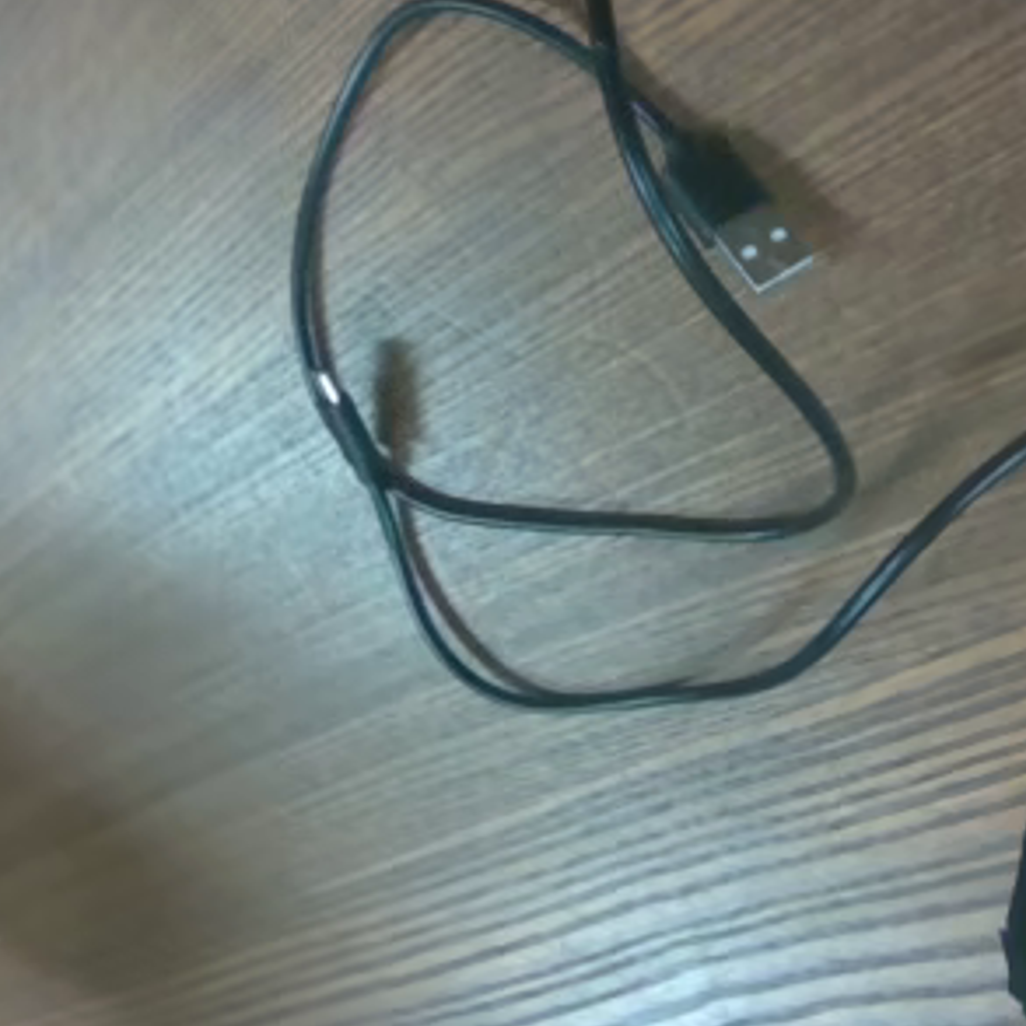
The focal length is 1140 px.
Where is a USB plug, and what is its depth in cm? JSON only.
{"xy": [719, 187], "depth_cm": 19.6}
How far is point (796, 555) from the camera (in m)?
0.215
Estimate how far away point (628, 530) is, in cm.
22.8
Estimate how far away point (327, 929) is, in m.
0.295
